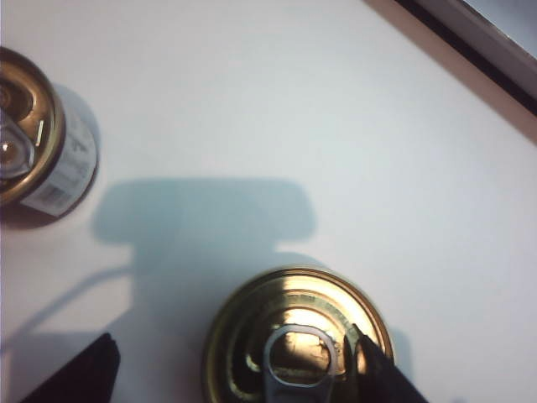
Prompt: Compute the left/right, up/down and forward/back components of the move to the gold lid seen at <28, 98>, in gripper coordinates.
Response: left by 6.9 cm, up by 4.6 cm, forward by 5.5 cm

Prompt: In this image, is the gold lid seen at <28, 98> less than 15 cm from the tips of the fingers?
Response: yes

